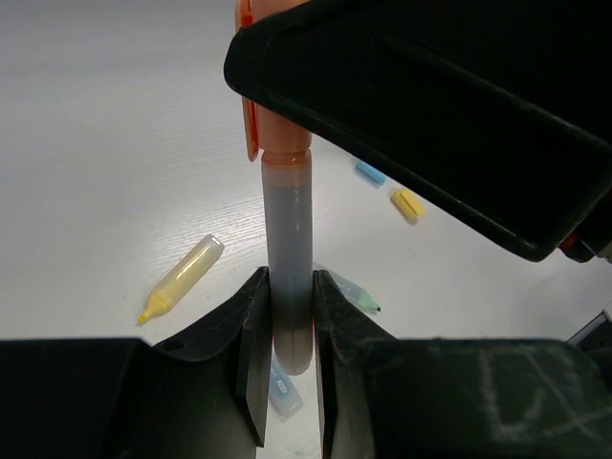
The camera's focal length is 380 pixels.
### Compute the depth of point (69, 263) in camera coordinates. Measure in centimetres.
32.5 cm.

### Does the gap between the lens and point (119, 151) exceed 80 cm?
No.

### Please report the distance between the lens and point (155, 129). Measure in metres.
0.398 m.

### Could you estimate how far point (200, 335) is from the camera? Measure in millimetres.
82 mm.

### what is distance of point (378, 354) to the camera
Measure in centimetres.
3.4 cm.

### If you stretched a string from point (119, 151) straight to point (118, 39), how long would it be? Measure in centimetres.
14.5 cm.

